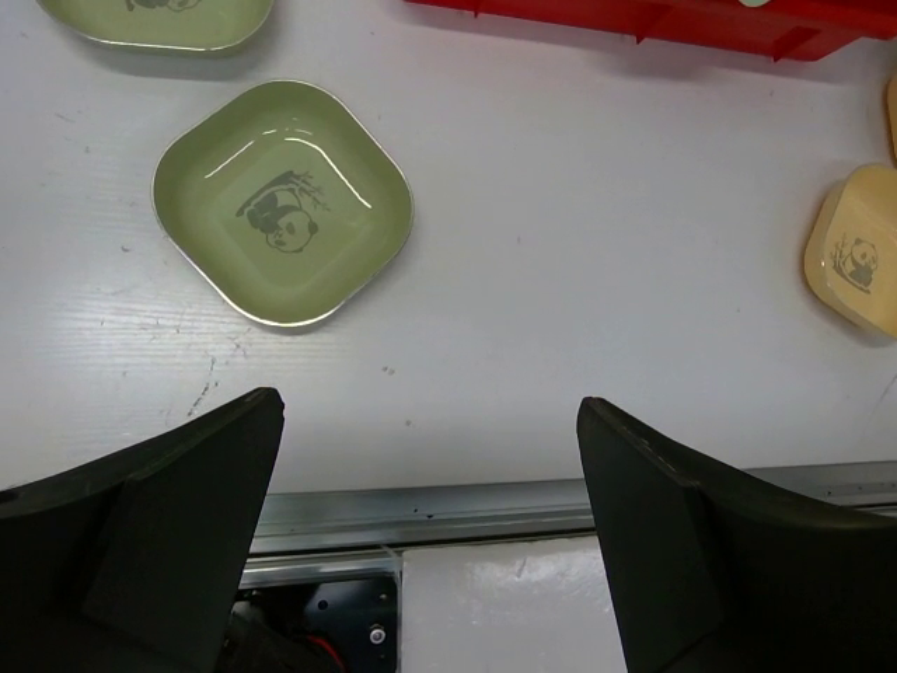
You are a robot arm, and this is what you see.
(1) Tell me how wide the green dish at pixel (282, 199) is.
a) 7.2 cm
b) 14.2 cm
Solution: b
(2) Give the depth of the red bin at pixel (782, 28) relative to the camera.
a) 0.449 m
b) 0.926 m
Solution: a
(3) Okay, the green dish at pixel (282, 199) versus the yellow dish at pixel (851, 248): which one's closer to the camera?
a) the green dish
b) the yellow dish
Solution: a
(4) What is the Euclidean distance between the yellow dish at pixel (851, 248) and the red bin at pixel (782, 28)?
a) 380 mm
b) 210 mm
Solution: b
